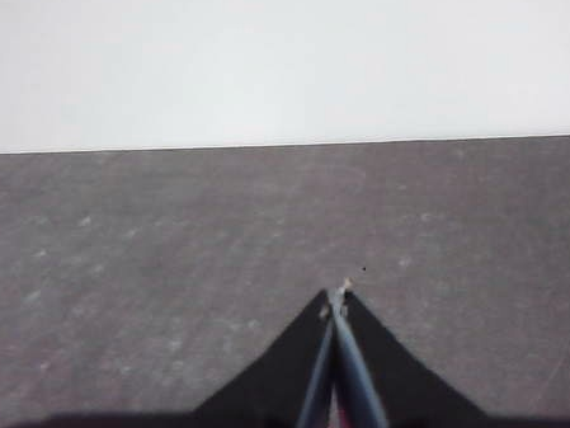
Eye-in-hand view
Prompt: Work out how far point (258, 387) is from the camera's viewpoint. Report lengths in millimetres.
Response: about 87 mm

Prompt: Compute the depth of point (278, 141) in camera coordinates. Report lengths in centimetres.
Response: about 83.9 cm

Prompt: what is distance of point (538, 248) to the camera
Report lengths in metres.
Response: about 0.546 m

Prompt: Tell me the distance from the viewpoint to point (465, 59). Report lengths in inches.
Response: about 28.0 in

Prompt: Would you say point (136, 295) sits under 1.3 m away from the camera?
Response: yep

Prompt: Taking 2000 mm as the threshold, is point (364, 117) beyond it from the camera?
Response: nope

